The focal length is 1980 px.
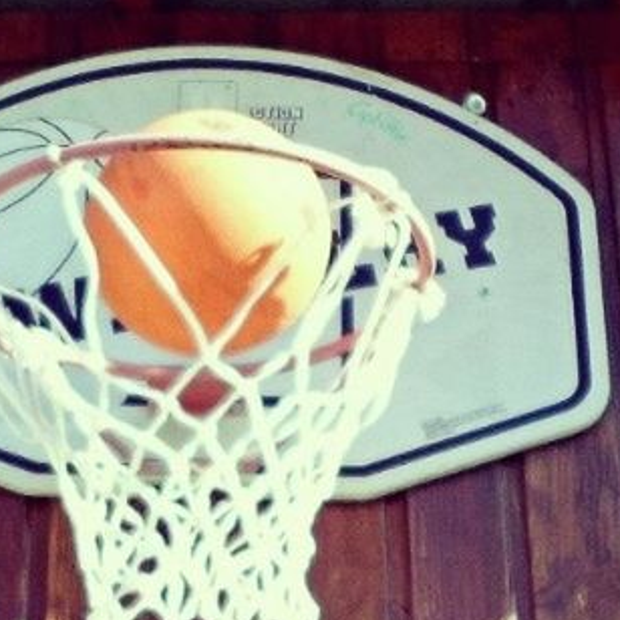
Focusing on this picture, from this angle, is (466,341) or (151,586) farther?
(466,341)

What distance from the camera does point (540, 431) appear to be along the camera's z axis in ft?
11.2

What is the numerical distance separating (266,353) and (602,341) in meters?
0.64

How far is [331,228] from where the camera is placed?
3129 mm

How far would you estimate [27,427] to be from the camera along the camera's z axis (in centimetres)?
333

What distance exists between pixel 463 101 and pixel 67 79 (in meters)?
0.76

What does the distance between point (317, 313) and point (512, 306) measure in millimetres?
598

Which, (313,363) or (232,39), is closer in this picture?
(313,363)

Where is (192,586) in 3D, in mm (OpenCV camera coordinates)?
(-177, 417, 2963)

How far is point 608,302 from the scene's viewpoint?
3.60 metres

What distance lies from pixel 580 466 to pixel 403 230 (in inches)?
23.3

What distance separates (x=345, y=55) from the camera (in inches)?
154

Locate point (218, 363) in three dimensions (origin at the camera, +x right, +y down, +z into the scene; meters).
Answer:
(-0.13, 0.07, 2.77)

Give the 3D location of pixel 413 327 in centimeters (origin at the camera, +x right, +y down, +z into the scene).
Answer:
(18, 3, 348)

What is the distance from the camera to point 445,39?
13.0 feet

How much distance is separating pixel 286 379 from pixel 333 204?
1.25ft

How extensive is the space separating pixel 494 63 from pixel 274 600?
1.38 meters

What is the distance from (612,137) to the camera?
3805 mm

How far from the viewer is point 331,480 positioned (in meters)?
3.09

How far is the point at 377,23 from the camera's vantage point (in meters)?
3.98

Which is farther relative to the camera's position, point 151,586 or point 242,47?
point 242,47
